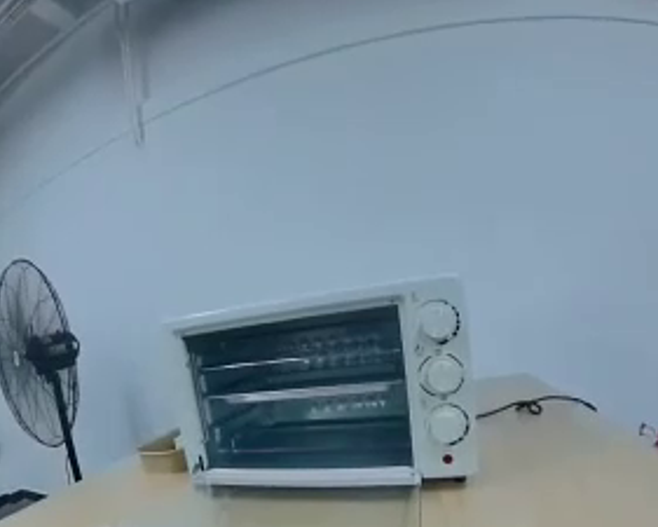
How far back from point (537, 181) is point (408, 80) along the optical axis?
Approx. 0.19 metres.
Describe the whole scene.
A white toaster oven with three round knobs down its right side sits on a light wooden table, with a small tan container to its left and a black cable to its right. A black pedestal fan stands at the left of the view. Behind them is a plain, pale bluish wall with a thin line running across its upper part.
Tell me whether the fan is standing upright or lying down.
The fan is standing upright.
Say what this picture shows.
A white toaster oven sits on a light wooden table in front of a plain wall, with a black fan off to the left.
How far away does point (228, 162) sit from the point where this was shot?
Approx. 1.56 metres.
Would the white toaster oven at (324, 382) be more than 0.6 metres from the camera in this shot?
Nope.
